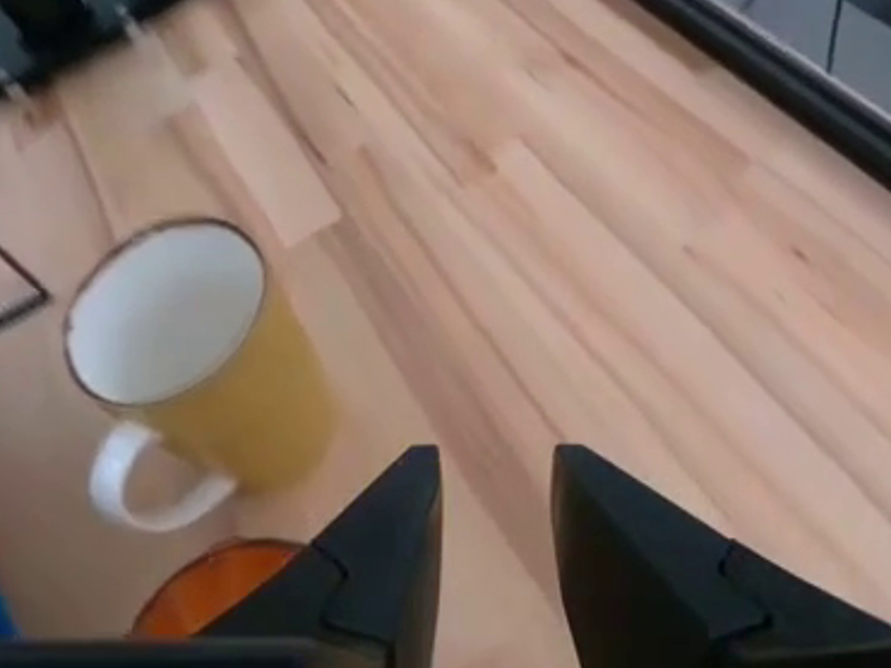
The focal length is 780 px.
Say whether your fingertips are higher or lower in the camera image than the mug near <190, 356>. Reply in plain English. The fingertips are lower in the camera image.
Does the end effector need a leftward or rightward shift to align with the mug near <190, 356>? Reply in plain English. The mug near <190, 356>? left.
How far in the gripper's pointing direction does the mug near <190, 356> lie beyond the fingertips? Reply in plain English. It's 20.6 cm.
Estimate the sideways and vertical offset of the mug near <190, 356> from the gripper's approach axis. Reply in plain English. Go 11.4 cm left and 6.4 cm down.
